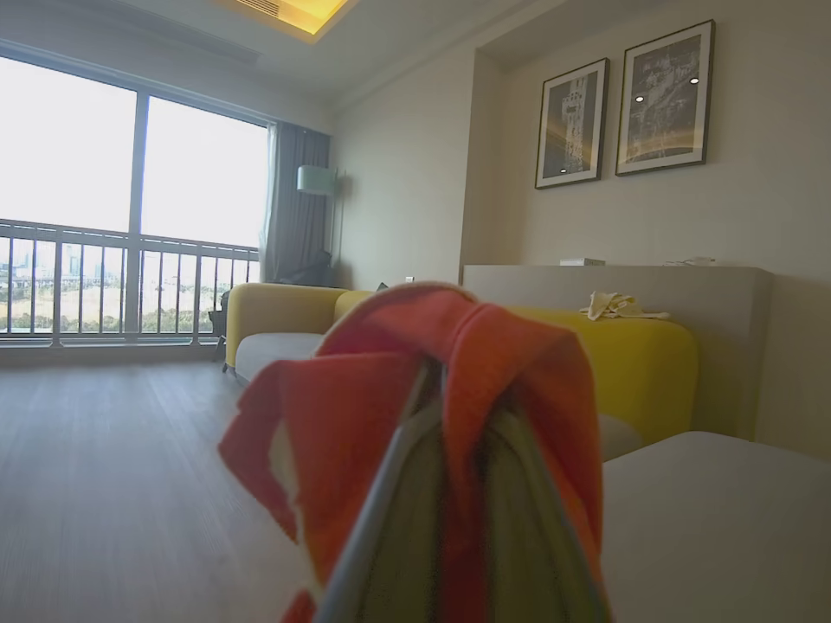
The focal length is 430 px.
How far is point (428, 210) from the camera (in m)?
2.597
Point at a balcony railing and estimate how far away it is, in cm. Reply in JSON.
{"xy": [56, 282], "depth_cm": 261.7}
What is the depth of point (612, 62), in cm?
207.0
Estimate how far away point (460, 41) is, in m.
2.478
